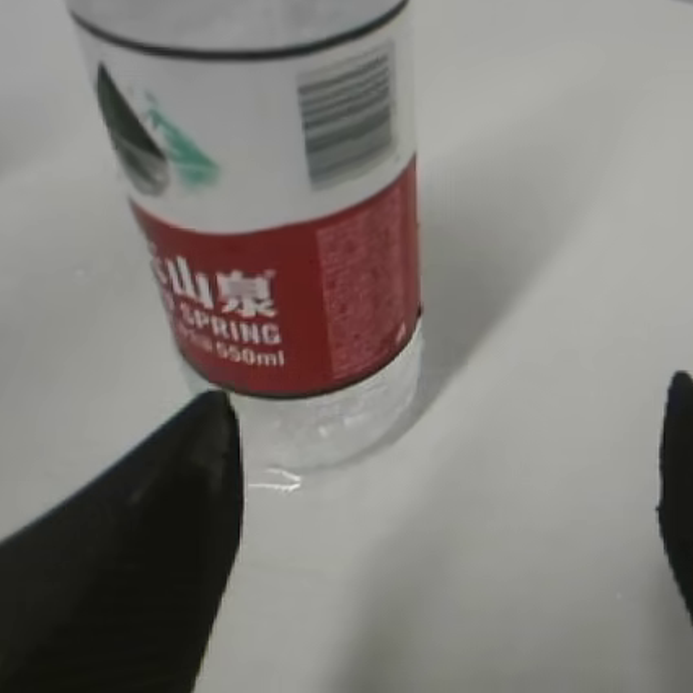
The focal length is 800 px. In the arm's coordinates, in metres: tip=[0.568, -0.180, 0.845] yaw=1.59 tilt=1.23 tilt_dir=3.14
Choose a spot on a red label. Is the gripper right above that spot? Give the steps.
Red label: pixel (286, 294)
Going straight down, the gripper lands at: (424, 645)
Gap right in the image: about -0.032 m
Gap up in the image: about 0.048 m
Image right, in the arm's axes = (cos(yaw), sin(yaw)) = (cos(1.59), sin(1.59)) = (-0.019, 1.000)
Image up, in the arm's axes = (-sin(yaw), cos(yaw)) = (-1.000, -0.019)
Move = gap right * image right + gap up * image up = -0.032 * (-0.019, 1.000) + 0.048 * (-1.000, -0.019) = (-0.047, -0.033) m
Goal = tip + move = (0.568, -0.180) + (-0.047, -0.033) = (0.521, -0.213) m
Distance to move = sqrt((-0.047)^2 + (-0.033)^2) = 0.057 m
Lined up (within 0.02 m)? 0.057 >= 0.02, so no
